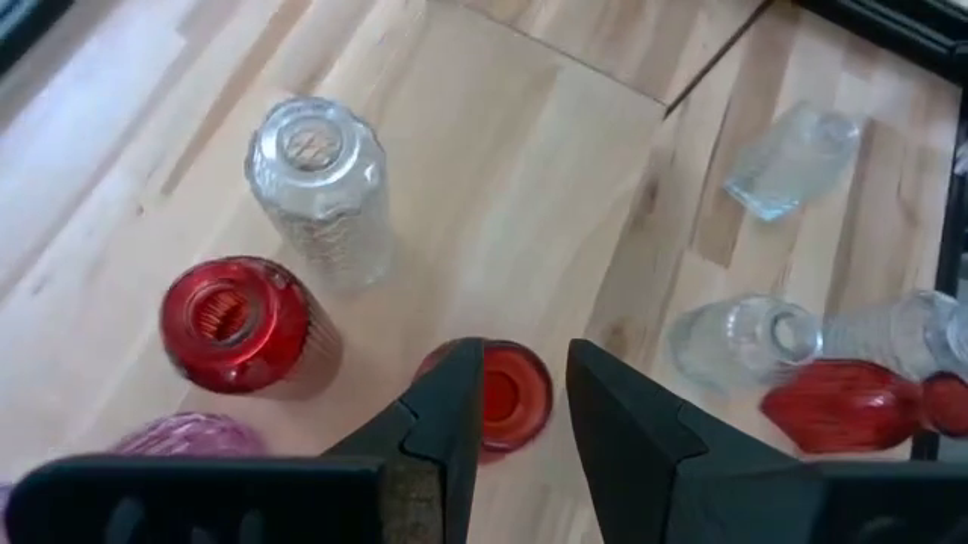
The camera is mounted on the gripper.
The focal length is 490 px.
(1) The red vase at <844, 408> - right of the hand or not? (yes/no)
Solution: yes
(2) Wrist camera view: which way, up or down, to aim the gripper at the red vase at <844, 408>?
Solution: To point straight at the red vase at <844, 408>, the robot's hand shifts in its camera picture down.
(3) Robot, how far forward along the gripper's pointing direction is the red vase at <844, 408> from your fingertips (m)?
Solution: The along-axis distance from the fingertips to the red vase at <844, 408> works out to 0.170 m.
